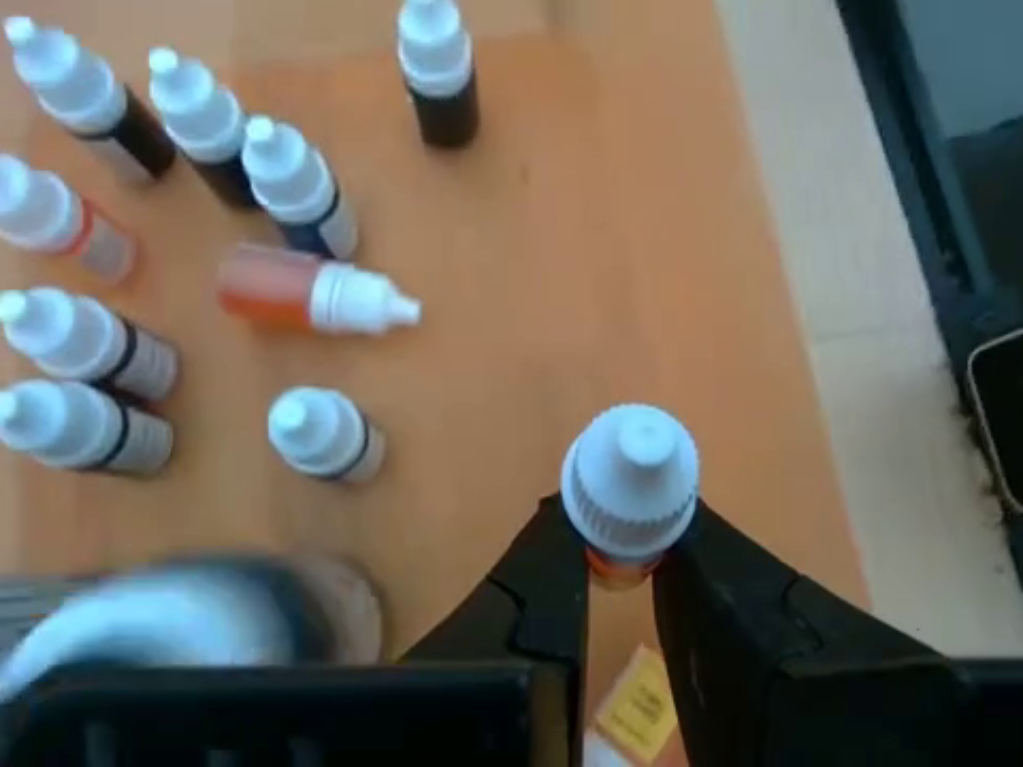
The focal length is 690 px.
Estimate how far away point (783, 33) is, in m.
0.20
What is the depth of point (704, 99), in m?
0.20
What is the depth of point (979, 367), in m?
0.17
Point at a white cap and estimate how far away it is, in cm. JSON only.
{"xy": [629, 476], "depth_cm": 7.5}
